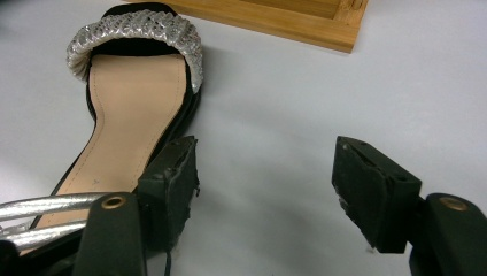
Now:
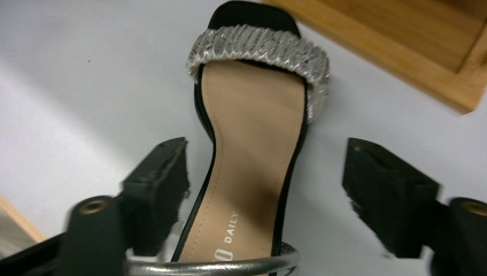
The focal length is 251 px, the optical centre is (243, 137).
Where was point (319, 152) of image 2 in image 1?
[216, 120]
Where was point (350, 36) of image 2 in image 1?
[229, 11]
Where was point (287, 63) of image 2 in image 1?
[141, 33]
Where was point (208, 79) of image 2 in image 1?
[95, 78]
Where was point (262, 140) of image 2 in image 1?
[144, 116]
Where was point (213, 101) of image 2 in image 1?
[99, 95]
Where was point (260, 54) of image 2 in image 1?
[115, 32]
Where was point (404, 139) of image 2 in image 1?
[298, 88]
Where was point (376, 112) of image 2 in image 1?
[266, 71]
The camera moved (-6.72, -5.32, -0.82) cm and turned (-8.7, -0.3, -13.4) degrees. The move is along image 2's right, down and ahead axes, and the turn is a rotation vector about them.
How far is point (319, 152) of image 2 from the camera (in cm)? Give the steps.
In image 1: (216, 120)
Lens distortion: small
Corrected for the turn = (216, 120) rotated by (8.7, 0.3, 13.4) degrees = (226, 76)
Disparity in x = 226 - 319 = -93 px
Pixels from centre = 226 - 243 = -17 px
Depth = (focal length * move right - pixels from centre * move ahead) / disparity = (251 * (-6.72) - (-17) * (-0.82)) / (-93) = (-1686.72 - 13.94) / (-93) = -1700.66 / (-93) = 18.3 cm
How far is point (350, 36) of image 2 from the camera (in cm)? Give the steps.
In image 1: (229, 11)
Lens distortion: small
Corrected for the turn = (229, 11) rotated by (8.7, 0.3, 13.4) degrees = (266, -40)
Disparity in x = 266 - 350 = -84 px
Pixels from centre = 266 - 243 = 23 px
Depth = (focal length * move right - pixels from centre * move ahead) / disparity = (251 * (-6.72) - 23 * (-0.82)) / (-84) = (-1686.72 - (-18.86)) / (-84) = -1667.86 / (-84) = 19.9 cm
